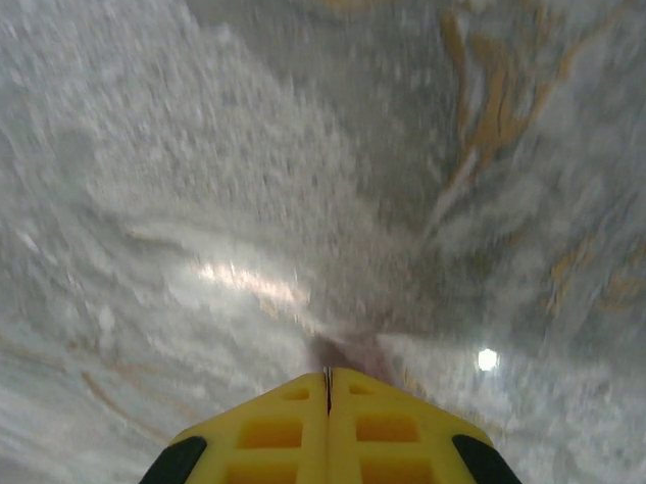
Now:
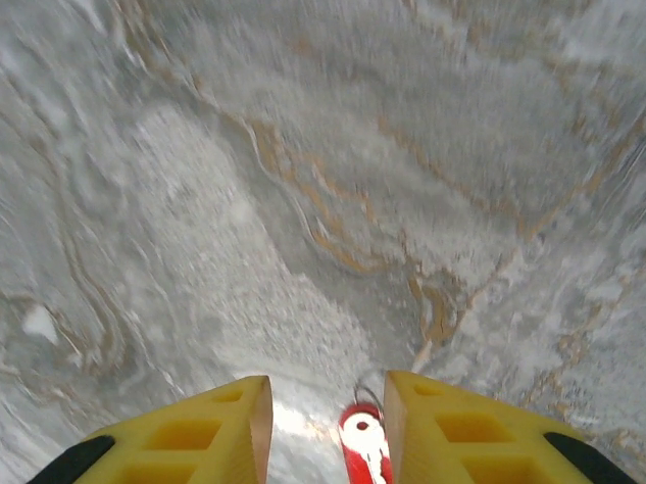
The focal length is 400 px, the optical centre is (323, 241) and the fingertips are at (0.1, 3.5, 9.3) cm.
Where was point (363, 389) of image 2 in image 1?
[348, 244]
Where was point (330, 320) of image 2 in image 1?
[282, 121]
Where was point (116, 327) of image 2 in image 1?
out of view
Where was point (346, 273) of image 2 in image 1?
[310, 16]
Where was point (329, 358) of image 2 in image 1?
[284, 194]
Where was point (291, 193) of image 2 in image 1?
out of view
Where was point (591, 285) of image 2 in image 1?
out of view
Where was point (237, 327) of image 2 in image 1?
[117, 145]
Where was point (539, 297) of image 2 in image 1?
out of view
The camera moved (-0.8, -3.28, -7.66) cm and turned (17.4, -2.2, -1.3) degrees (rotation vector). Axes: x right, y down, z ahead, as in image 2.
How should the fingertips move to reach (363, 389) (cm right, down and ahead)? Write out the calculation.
Same point in image 1: (348, 244)
Lens distortion: small
With the camera's turn undone = (348, 244) rotated by (-17.4, 2.2, 1.3) degrees = (364, 371)
Shift in y = 371 − 389 = -18 px
Pixels from centre = 371 − 241 = 130 px
Depth = (focal length × move down − pixels from centre × move ahead) / shift = (400 × (-3.28) − 130 × (-7.66)) / (-18) = (-1312 − (-995.8)) / (-18) = -316.2 / (-18) = 17.6 cm
Right of the camera = (x − centre x) × depth / focal length = (363 − 323) × 17.6 / 400 = 1.8 cm
Down from the camera = (y − centre y) × depth / focal length = (389 − 241) × 17.6 / 400 = 6.5 cm
Offset = (right, down, depth) − fingertips = (1.8, 6.5, 17.6) − (0.1, 3.5, 9.3) = (1.7, 3.0, 8.3) cm
Is that point where the fingertips would close? no
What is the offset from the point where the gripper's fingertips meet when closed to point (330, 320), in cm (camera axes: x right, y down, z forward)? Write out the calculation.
Same point in image 1: (282, 121)
Lens distortion: small
With the camera's turn undone = (282, 121) rotated by (-17.4, 2.2, 1.3) degrees = (300, 245)
Shift in y = 245 − 320 = -75 px
Pixels from centre = 245 − 241 = 4 px
Depth = (focal length × move down − pixels from centre × move ahead) / shift = (400 × (-3.28) − 4 × (-7.66)) / (-75) = (-1312 − (-30.64)) / (-75) = -1281.36 / (-75) = 17.1 cm
Right of the camera = (x − centre x) × depth / focal length = (330 − 323) × 17.1 / 400 = 0.3 cm
Down from the camera = (y − centre y) × depth / focal length = (320 − 241) × 17.1 / 400 = 3.4 cm
Offset = (right, down, depth) − fingertips = (0.3, 3.4, 17.1) − (0.1, 3.5, 9.3) = (0.2, -0.1, 7.8) cm
Is that point where the fingertips would close? no
